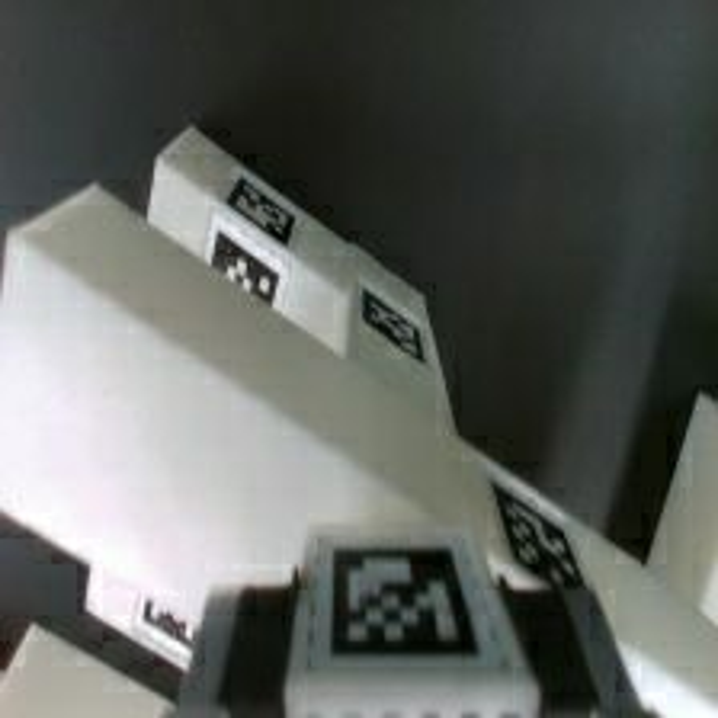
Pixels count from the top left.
| measured depth of point (399,302) (meters) | 0.165 |
| point (206,424) distance to camera (meters) | 0.089 |
| est. distance point (206,424) to point (261,81) (meters) | 0.103 |
| closest between point (27,299) and point (677,469) | point (27,299) |
